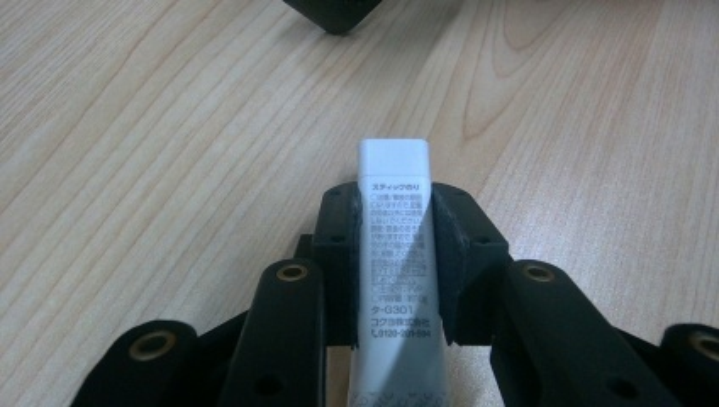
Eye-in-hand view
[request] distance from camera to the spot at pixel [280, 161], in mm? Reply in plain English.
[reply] I'd estimate 121 mm.
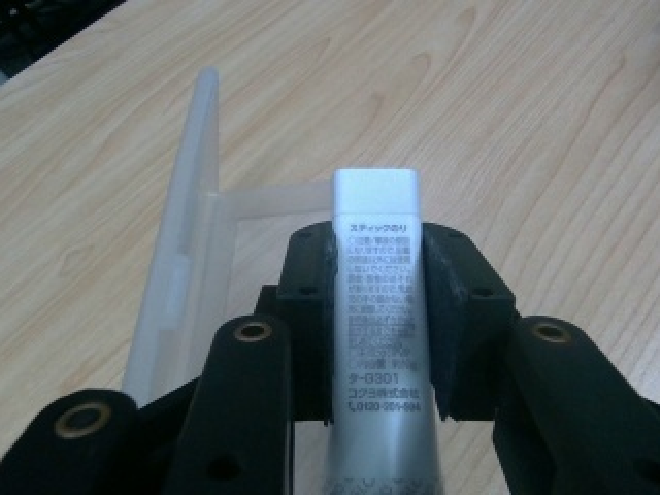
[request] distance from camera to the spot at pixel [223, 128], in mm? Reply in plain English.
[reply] I'd estimate 265 mm.
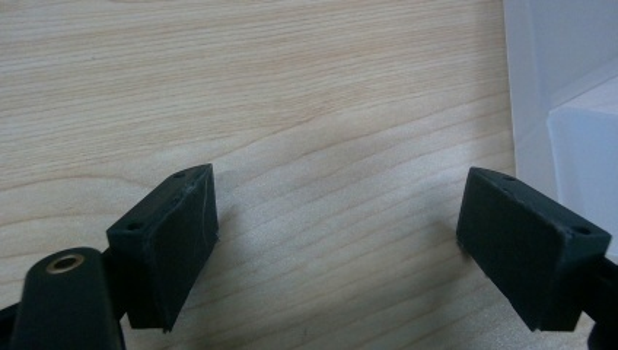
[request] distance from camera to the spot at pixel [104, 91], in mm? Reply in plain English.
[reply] I'd estimate 132 mm.
